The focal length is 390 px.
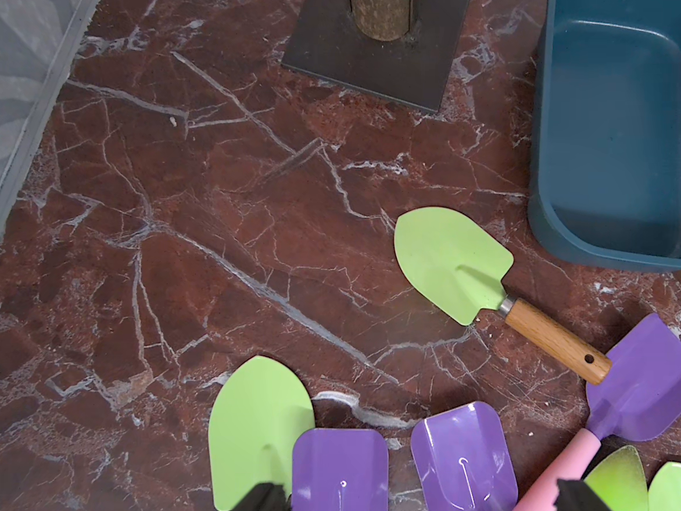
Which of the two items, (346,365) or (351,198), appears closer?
(346,365)

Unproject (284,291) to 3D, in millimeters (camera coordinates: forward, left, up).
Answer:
(326, 41, -28)

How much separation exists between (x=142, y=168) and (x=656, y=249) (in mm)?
436

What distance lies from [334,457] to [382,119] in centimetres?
26.0

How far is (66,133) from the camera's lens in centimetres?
38.3

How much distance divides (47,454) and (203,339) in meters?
0.128

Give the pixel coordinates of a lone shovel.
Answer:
(451, 263)

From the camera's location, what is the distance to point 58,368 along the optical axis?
33.6 centimetres

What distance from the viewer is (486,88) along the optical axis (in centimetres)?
34.6

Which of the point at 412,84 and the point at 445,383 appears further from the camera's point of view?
the point at 412,84

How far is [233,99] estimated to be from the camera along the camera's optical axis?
373mm

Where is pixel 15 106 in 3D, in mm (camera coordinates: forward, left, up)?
(437, 290, 126)

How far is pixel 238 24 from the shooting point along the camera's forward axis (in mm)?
390

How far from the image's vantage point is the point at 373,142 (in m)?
0.347

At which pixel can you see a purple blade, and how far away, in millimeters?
(648, 379), 260 millimeters

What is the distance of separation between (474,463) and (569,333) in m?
0.113

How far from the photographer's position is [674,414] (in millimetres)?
246

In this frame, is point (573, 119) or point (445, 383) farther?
point (573, 119)

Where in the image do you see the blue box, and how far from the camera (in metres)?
[642, 115], 0.316 metres

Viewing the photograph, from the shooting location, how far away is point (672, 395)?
0.252m
